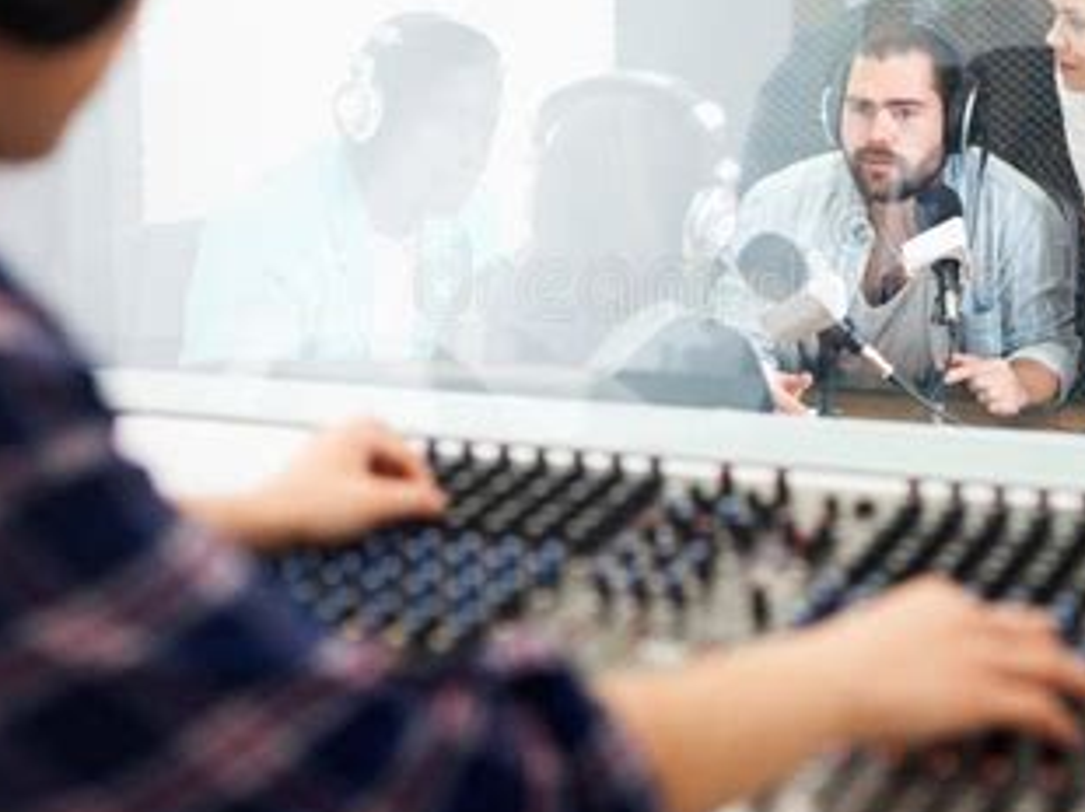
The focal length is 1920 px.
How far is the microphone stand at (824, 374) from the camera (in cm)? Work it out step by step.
Opposite edges: (826, 333), (824, 416)
Actual span across the line of sight ≈ 10.1 cm
Apparent span = sqrt((826 - 824)^2 + (416 - 333)^2) = 83 px
Distance from the camera = focal length * actual span / apparent span = 1920 * 10.1 / 83 = 233.6 cm
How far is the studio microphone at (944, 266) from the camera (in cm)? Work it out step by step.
Opposite edges: (939, 181), (942, 326)
Actual span across the line of sight ≈ 19.0 cm
Apparent span = sqrt((942 - 939)^2 + (326 - 181)^2) = 145 px
Distance from the camera = focal length * actual span / apparent span = 1920 * 19.0 / 145 = 251.6 cm
